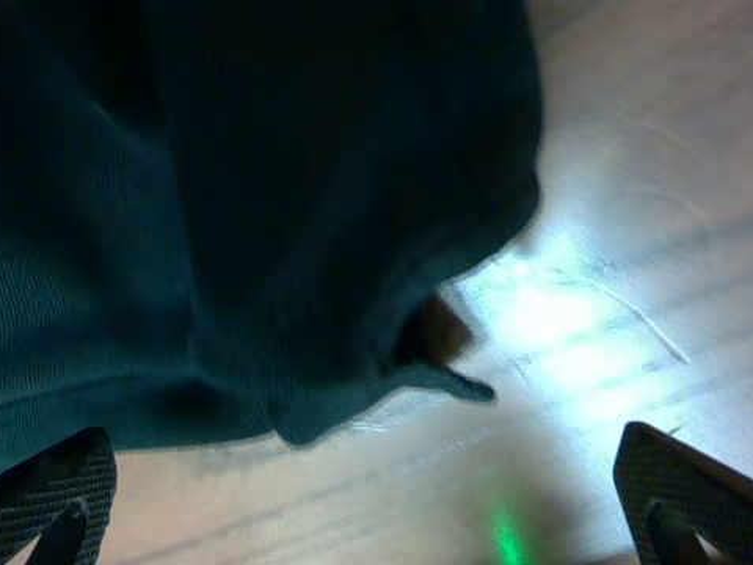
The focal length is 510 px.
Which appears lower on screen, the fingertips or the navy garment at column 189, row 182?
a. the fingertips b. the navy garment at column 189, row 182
a
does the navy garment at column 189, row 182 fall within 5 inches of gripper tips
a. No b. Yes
b
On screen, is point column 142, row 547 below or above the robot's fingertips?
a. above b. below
b
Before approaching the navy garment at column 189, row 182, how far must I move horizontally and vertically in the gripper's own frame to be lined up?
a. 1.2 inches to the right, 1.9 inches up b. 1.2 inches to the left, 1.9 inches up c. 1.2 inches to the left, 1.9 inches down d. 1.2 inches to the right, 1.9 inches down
b
